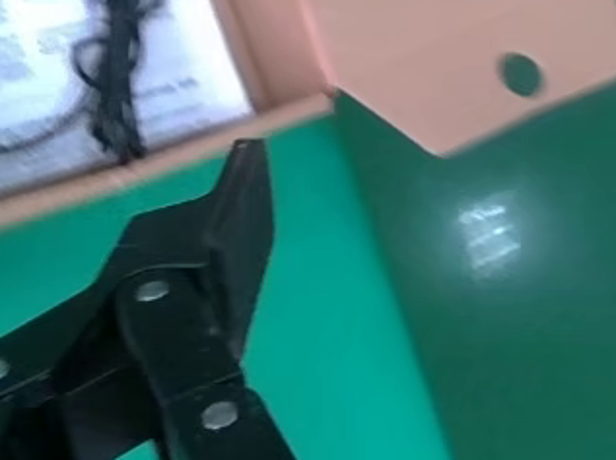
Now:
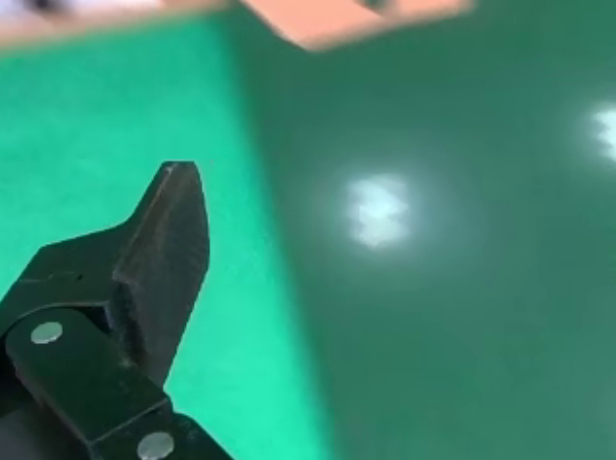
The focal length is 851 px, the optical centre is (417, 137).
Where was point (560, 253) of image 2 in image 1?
out of view
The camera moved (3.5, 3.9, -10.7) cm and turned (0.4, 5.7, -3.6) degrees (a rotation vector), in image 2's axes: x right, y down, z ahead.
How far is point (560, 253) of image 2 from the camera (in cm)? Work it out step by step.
Match in image 1: out of view, so can't triangulate
Estimated depth ≈ 67.9 cm
